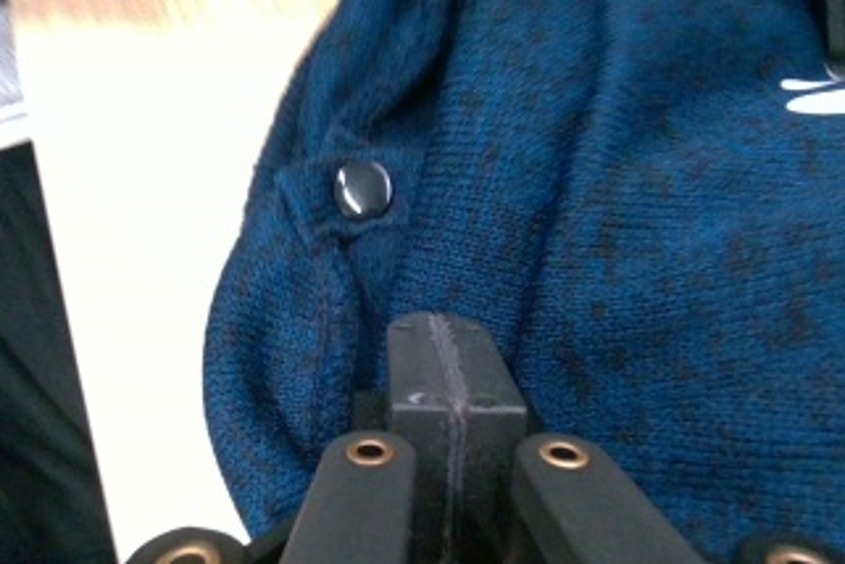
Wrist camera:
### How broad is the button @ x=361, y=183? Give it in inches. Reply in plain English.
Side to side, the width of the button @ x=361, y=183 is about 0.5 in.

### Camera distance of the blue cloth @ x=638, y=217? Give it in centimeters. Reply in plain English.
Along the camera's viewing axis, the blue cloth @ x=638, y=217 is 12.9 cm out.

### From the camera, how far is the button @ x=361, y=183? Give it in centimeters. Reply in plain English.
The estimated depth of the button @ x=361, y=183 from the camera is 14.4 cm.

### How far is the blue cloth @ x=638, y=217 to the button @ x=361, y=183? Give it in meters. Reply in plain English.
A string stretched from the blue cloth @ x=638, y=217 to the button @ x=361, y=183 would measure 0.065 m.

